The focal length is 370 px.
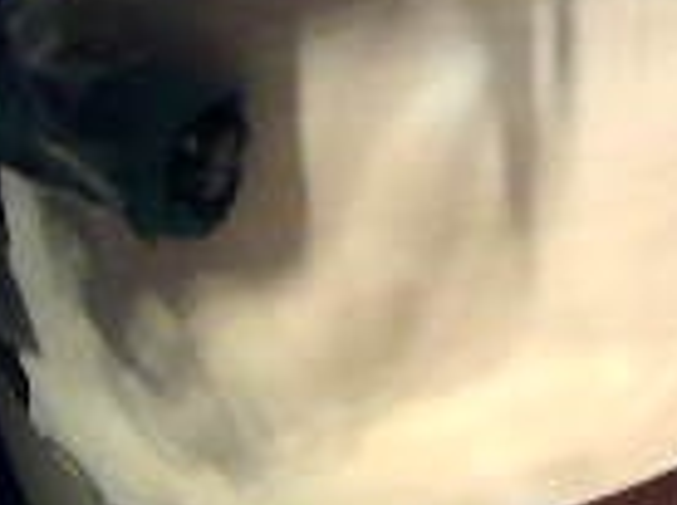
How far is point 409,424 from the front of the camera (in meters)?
0.111

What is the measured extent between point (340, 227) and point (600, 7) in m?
0.066

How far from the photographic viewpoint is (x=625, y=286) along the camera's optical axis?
7.2 cm

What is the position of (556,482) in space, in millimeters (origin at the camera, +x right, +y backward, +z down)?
(72, -126, 99)

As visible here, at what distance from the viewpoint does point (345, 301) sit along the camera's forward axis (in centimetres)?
9.1

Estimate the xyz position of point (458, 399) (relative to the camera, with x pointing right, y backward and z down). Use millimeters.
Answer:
(29, -102, 41)

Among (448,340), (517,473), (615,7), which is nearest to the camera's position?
(615,7)

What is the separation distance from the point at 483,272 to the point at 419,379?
37 mm

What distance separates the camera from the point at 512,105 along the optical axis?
6.0 cm

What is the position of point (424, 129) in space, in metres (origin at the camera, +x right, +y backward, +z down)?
(0.014, -0.067, -0.022)

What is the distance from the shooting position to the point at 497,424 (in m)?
0.106

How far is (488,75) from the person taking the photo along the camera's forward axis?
5.9cm

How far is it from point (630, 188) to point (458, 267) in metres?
0.042

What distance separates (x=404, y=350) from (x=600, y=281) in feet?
0.169

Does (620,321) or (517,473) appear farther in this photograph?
(517,473)

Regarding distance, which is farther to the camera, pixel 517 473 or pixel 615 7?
pixel 517 473

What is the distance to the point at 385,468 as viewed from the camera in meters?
0.127

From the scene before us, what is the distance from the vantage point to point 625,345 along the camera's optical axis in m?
0.081

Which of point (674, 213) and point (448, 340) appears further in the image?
point (448, 340)

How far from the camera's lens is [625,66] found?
4.9 centimetres

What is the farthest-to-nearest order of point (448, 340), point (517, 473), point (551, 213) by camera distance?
1. point (517, 473)
2. point (448, 340)
3. point (551, 213)

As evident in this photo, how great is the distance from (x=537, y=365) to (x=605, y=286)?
3.0cm

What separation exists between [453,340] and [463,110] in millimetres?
55
